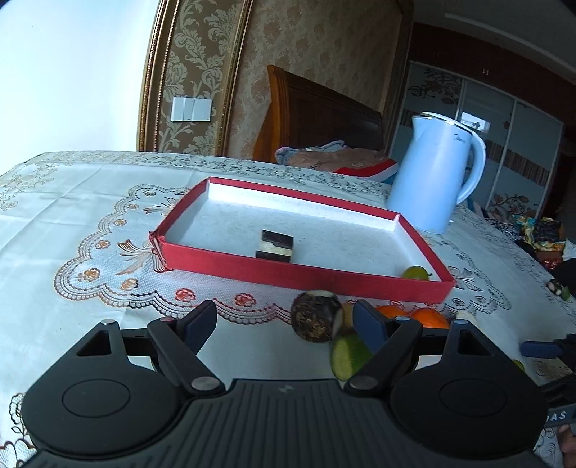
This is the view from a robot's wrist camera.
Input: Estimate how far from the lens the point at x=462, y=334 is. Use metres. Number only.
Output: 0.079
Input: Does the point at x=492, y=143 lie beyond 1 meter of the camera? Yes or no?
Output: Yes.
Input: Is it the case that the point at x=388, y=45 lies farther from the camera than the point at x=256, y=208? Yes or no?
Output: Yes.
Input: Tell me which of the point at x=208, y=284 and the point at x=314, y=216 is more distant from the lens.
Output: point at x=314, y=216
Input: I'd like the distance from the camera to the point at x=250, y=375. Use metres. Number only.
Output: 0.168
Input: If you stretched a string from the point at x=492, y=143 straight to the point at x=462, y=334, how long would it be (metres)? Number only.
Output: 3.896
Input: distance the point at x=250, y=375 and the point at x=256, y=208
Use metres. Number only.
Output: 0.276
